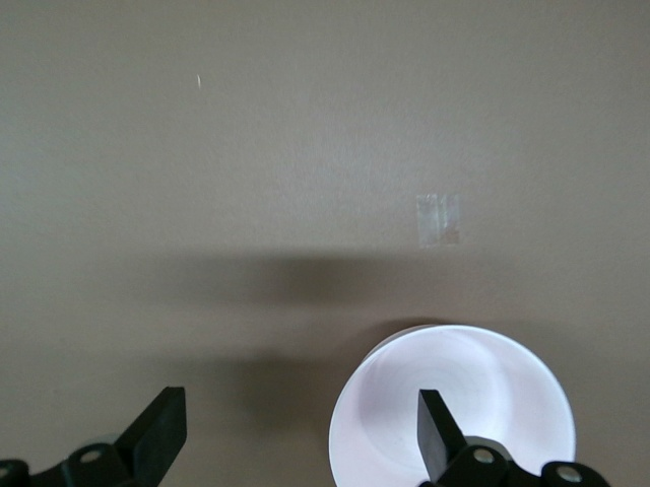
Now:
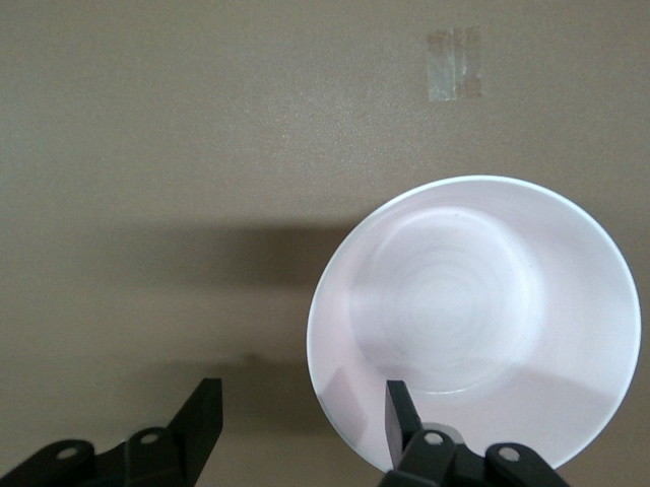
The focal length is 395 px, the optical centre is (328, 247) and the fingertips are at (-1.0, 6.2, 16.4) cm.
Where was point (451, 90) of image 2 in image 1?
[435, 238]
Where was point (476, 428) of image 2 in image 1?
out of view
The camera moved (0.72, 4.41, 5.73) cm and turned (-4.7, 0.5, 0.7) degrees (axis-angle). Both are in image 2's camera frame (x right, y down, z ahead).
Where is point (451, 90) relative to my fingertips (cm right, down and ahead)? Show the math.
Same point in image 1: (435, 238)
Lens distortion: small
With the camera's turn undone = (435, 238) rotated by (4.7, -0.5, -0.7) degrees = (432, 204)
Shift in y = 204 - 90 = 114 px
Pixels from centre = 204 - 247 = -43 px
Depth = (focal length * move down - pixels from centre * move ahead) / shift = (395 * 4.41 - (-43) * 5.73) / 114 = (1741.95 - (-246.39)) / 114 = 1988.34 / 114 = 17.4 cm
Right of the camera = (x - centre x) * depth / focal length = (451 - 328) * 17.4 / 395 = 5.4 cm
Down from the camera = (y - centre y) * depth / focal length = (90 - 247) * 17.4 / 395 = -6.9 cm
Offset = (right, down, depth) - fingertips = (5.4, -6.9, 17.4) - (-1.0, 6.2, 16.4) = (6.4, -13.1, 1.0) cm
Between the fingers? no
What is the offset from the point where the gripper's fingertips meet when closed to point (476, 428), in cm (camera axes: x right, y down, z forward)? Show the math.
Same point in image 1: out of view, so can't triangulate
Depth: about 17.7 cm
Right of the camera = (x - centre x) * depth / focal length = (476 - 328) * 17.7 / 395 = 6.6 cm
Down from the camera = (y - centre y) * depth / focal length = (428 - 247) * 17.7 / 395 = 8.1 cm
Offset = (right, down, depth) - fingertips = (6.6, 8.1, 17.7) - (-1.0, 6.2, 16.4) = (7.6, 1.9, 1.3) cm
Between the fingers? no
